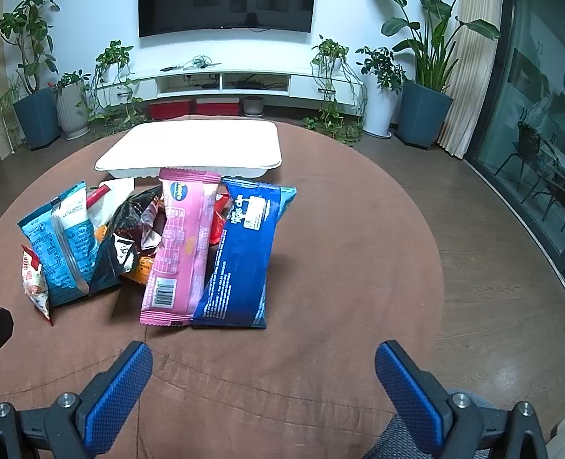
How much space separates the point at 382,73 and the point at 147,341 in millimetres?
2036

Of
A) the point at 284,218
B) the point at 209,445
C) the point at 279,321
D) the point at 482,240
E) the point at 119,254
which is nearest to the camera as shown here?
the point at 209,445

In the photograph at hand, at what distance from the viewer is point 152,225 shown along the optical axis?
8.55 inches

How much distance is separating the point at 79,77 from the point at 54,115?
403 mm

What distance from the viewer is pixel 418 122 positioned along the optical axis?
1.735m

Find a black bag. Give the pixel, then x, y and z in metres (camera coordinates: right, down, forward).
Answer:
(121, 241), at (-0.113, 0.005, 0.167)

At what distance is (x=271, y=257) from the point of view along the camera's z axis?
9.82 inches

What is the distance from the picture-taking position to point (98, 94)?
1488 millimetres

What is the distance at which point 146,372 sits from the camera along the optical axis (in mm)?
87

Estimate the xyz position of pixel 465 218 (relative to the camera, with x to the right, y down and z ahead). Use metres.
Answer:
(1.032, -0.098, 1.283)

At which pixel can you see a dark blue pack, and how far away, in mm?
(244, 259), 175 mm

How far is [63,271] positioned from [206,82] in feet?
6.604

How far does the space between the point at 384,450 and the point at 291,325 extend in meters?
0.116

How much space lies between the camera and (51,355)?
140 mm

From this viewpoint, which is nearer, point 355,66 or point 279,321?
point 279,321

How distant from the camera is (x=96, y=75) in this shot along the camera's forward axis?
1446 mm

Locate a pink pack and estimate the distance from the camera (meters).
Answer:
[180,250], 0.171 meters

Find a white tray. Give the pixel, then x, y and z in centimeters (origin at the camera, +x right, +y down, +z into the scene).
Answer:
(191, 146), at (-13.4, -12.9, 38.2)

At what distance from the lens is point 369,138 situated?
6.164ft

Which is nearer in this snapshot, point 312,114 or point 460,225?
point 460,225

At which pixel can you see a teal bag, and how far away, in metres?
[63, 241], 0.169 metres

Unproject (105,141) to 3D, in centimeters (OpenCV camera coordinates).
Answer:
(-36.3, -20.1, 46.3)
